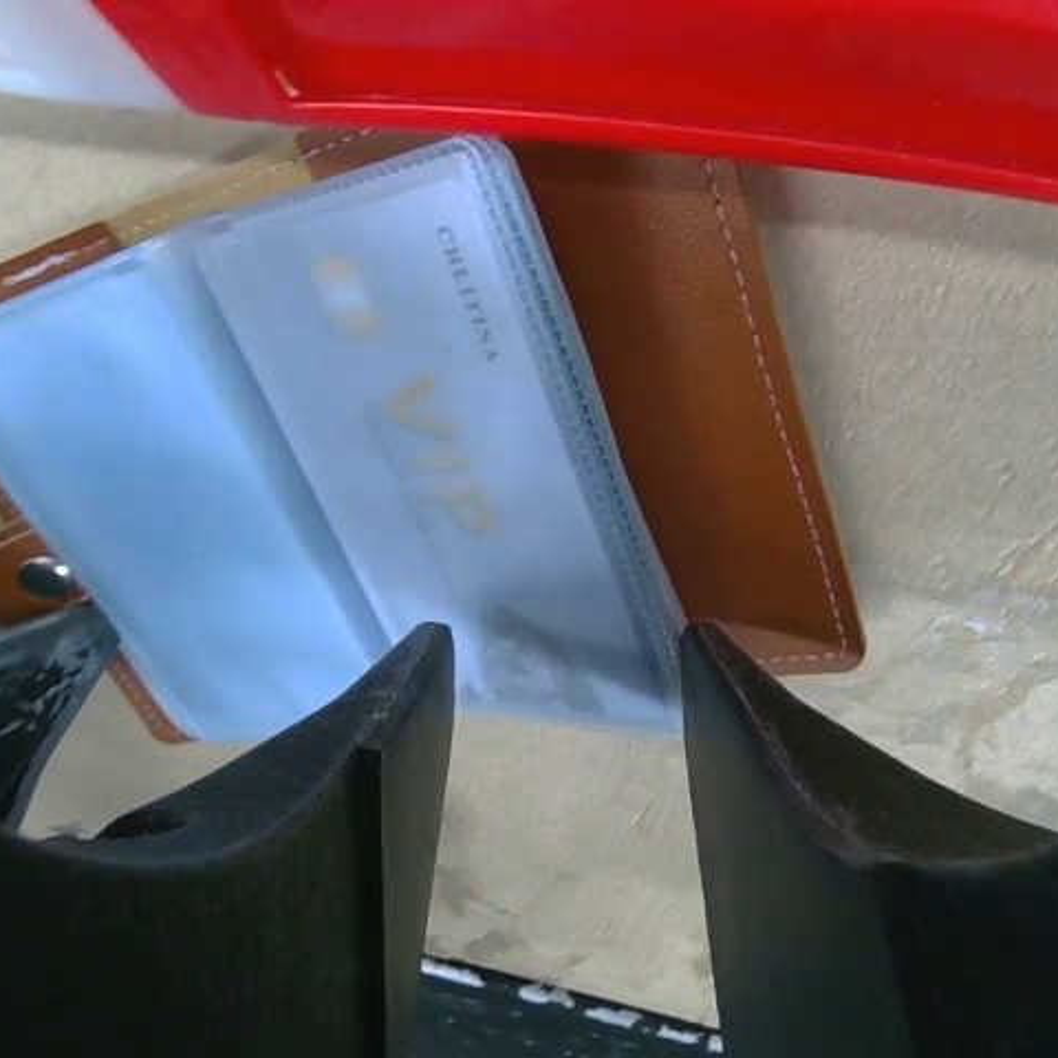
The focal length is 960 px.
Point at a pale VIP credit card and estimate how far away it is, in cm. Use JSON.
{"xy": [380, 276], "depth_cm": 13.2}
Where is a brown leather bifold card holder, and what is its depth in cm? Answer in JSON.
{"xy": [644, 219], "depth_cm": 13.2}
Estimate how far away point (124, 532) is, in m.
0.171
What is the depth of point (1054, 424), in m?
0.139
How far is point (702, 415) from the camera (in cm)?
14.4
